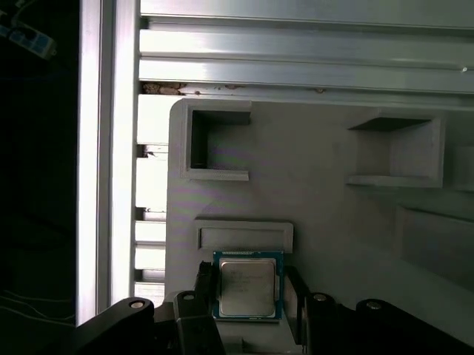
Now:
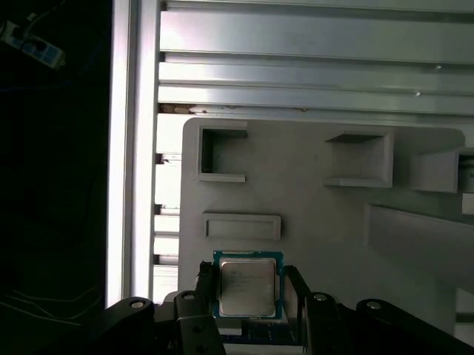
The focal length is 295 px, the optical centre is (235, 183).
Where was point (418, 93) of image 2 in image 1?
[465, 69]
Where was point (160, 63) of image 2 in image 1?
[141, 31]
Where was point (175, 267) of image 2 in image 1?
[161, 285]
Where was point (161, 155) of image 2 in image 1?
[143, 147]
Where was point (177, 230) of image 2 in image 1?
[163, 239]
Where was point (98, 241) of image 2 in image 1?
hidden
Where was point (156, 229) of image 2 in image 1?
[138, 238]
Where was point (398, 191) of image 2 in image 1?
[439, 191]
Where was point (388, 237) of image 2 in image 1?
[433, 252]
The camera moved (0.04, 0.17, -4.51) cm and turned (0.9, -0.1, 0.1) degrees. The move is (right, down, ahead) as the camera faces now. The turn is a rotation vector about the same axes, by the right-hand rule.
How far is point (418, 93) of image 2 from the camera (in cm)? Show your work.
Same point in image 1: (465, 69)
Lens distortion: small
With the camera's turn undone = (465, 69) rotated by (-0.9, 0.1, -0.1) degrees = (464, 74)
Parallax in x = 464 - 418 = 46 px
Pixels from centre = 464 - 235 = 229 px
Depth = (focal length * move right - pixels from centre * move ahead) / parallax = (295 * 0.04 - 229 * (-4.51)) / 46 = (11.8 - (-1032.79)) / 46 = 1044.59 / 46 = 22.7 cm
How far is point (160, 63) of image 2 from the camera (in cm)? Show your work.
Same point in image 1: (141, 31)
Lens distortion: small
With the camera's turn undone = (141, 31) rotated by (-0.9, 0.1, -0.1) degrees = (142, 37)
Parallax in y = 37 - 63 = -26 px
Pixels from centre = 37 - 183 = -146 px
Depth = (focal length * move down - pixels from centre * move ahead) / parallax = (295 * 0.17 - (-146) * (-4.51)) / (-26) = (50.15 - 658.46) / (-26) = -608.31 / (-26) = 23.4 cm
